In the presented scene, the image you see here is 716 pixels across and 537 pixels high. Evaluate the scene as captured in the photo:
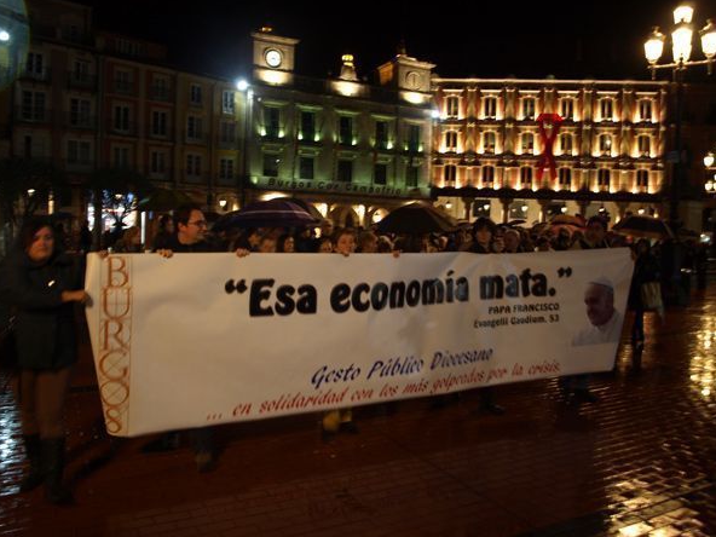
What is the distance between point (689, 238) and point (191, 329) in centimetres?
3428

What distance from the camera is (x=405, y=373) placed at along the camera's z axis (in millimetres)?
6085

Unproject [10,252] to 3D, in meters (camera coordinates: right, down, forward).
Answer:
(-2.34, -0.11, 4.54)

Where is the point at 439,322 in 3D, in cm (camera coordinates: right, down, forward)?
(76, 50, 632)

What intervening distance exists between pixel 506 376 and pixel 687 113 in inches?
2710

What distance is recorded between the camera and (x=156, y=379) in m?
4.89

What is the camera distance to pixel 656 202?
65.2 meters

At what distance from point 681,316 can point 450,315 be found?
40.2ft

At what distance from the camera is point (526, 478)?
527cm

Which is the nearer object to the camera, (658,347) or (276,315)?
(276,315)

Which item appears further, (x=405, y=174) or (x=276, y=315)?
(x=405, y=174)

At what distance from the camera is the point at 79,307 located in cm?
1458

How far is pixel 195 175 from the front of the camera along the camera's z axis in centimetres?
5090

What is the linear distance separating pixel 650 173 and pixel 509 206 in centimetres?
1430

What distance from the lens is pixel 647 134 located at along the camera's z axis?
65903 millimetres

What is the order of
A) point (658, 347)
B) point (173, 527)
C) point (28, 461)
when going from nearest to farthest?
point (173, 527) < point (28, 461) < point (658, 347)

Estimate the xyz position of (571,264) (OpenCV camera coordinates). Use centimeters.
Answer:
(231, -5, 732)

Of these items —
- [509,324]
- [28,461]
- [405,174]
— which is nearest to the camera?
[28,461]

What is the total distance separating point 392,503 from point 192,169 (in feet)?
160

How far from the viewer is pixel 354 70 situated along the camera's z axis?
6269cm

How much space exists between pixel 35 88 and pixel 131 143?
6933 millimetres

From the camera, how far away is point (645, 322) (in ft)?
48.2

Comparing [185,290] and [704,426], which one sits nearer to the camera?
[185,290]
